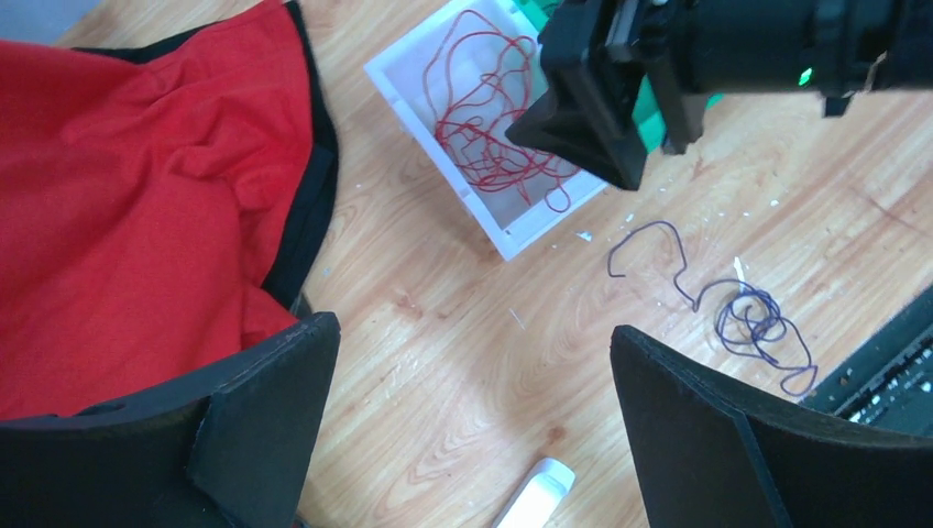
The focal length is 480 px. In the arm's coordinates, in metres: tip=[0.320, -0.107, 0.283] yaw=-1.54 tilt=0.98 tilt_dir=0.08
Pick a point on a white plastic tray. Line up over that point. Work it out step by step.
White plastic tray: at (423, 41)
Where the gripper would land: (498, 321)
Error right in the image ≈ -0.057 m
Error up in the image ≈ 0.211 m
Image right, in the arm's axes = (cos(yaw), sin(yaw)) = (cos(-1.54), sin(-1.54)) = (0.031, -1.000)
Image up, in the arm's axes = (-sin(yaw), cos(yaw)) = (1.000, 0.031)
Move = error right × image right + error up × image up = -0.057 × (0.031, -1.000) + 0.211 × (1.000, 0.031) = (0.209, 0.064) m
Target = tip + move = (0.320, -0.107) + (0.209, 0.064) = (0.529, -0.043) m
Length of the move = √(0.209² + 0.064²) = 0.219 m
Lined up before the move (within 0.02 m)? 0.219 ≥ 0.02, so no
